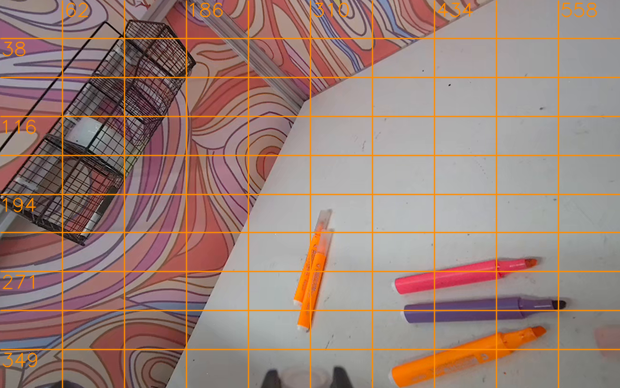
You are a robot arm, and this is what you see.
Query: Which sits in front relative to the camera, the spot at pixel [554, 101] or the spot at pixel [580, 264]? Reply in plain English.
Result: The spot at pixel [580, 264] is closer to the camera.
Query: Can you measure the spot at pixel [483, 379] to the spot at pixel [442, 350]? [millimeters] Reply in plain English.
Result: The distance is about 36 mm.
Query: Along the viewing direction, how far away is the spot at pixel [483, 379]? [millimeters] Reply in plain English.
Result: Somewhere near 232 mm.
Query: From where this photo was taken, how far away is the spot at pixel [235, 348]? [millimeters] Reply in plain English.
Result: Its depth is about 483 mm.
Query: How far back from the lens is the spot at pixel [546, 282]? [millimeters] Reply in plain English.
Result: Approximately 237 mm.
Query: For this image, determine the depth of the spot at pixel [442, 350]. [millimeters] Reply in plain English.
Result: The depth is 264 mm.
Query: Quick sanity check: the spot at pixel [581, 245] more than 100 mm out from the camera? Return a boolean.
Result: True
